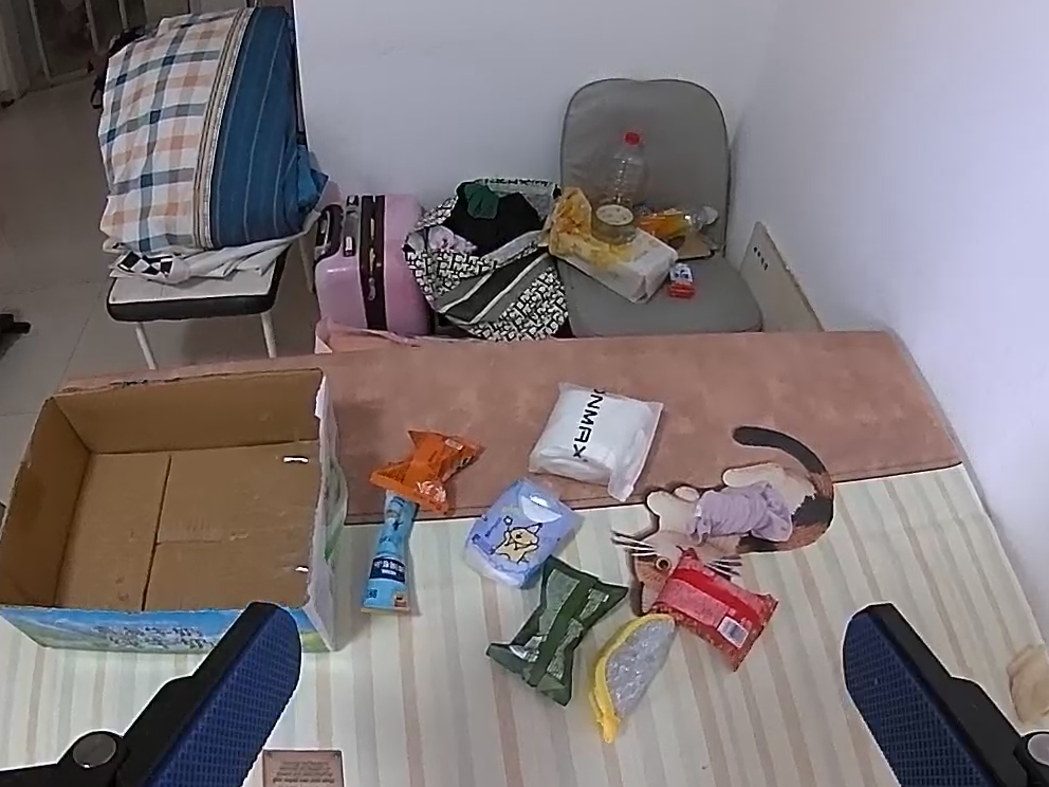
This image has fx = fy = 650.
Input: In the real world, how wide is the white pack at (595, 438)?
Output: About 11.1 centimeters.
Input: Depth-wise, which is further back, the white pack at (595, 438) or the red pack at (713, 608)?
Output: The white pack.
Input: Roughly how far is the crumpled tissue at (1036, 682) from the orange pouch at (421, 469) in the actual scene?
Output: About 69.9 centimeters.
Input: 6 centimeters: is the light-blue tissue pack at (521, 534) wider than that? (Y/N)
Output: Y.
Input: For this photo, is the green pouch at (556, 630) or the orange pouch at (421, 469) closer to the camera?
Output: The green pouch.
